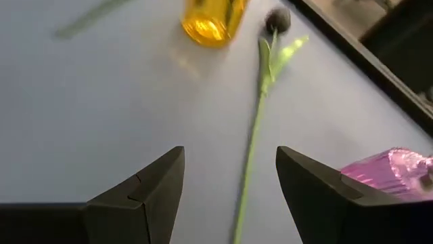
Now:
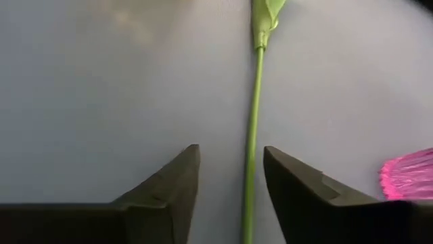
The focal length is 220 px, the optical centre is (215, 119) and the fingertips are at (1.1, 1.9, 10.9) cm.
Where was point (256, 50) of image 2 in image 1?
[259, 95]
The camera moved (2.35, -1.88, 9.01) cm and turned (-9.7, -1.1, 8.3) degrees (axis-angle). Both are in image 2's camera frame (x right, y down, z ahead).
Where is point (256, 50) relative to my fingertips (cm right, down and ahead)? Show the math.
Match in image 1: (259, 95)
Lens distortion: small
Without the rotation = (259, 95) rotated by (9.7, 1.1, -8.3) degrees = (258, 49)
Shift in x = 258 − 256 = 2 px, too small to triangulate
Depth ≈ 14.2 cm
Right of the camera = (x − centre x) × depth / focal length = (256 − 215) × 14.2 / 220 = 2.6 cm
Down from the camera = (y − centre y) × depth / focal length = (50 − 119) × 14.2 / 220 = -4.5 cm
From the fingertips = (right, down, depth) − fingertips = (2.6, -4.5, 14.2) − (1.1, 1.9, 10.9) = (1.5, -6.4, 3.3) cm
Would the fingertips close on that exact spot? no
